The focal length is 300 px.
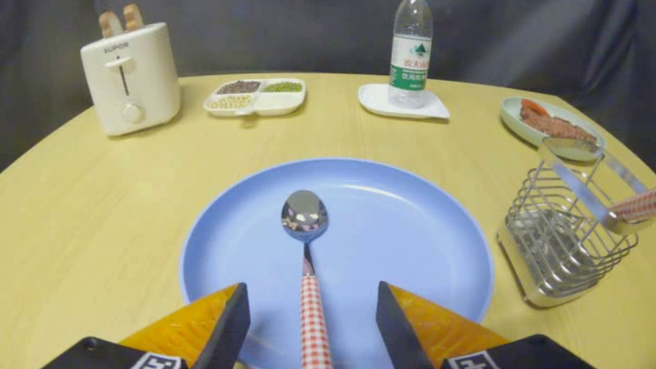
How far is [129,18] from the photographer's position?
0.317 m

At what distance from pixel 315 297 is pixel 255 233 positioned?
0.081 m

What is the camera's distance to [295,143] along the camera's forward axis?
0.351 m

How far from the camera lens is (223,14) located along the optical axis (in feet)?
1.985

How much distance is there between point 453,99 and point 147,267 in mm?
570

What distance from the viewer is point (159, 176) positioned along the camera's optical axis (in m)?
0.289

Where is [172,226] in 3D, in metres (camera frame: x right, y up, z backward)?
(-0.132, -0.042, -0.230)

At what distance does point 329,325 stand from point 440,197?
0.446 feet

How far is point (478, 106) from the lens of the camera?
0.500 metres

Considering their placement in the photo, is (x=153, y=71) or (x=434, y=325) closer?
(x=434, y=325)

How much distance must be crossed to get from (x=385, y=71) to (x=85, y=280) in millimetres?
753

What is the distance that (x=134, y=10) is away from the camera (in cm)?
31.8

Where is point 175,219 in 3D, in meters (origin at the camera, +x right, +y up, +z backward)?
(-0.132, -0.036, -0.237)

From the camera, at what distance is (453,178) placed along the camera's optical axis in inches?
11.84

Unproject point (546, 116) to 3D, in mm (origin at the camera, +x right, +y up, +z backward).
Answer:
(366, 126, -394)

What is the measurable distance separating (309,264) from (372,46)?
658 mm

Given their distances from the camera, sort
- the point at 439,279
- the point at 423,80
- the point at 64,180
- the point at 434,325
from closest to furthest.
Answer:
the point at 434,325 → the point at 439,279 → the point at 64,180 → the point at 423,80

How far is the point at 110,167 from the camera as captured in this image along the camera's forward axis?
0.996 ft

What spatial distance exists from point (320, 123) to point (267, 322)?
310mm

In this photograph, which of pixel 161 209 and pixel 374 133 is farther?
pixel 374 133

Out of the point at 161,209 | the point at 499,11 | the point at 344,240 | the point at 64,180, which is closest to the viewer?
the point at 344,240

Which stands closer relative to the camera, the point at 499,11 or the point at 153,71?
the point at 153,71

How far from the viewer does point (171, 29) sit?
2.049 ft
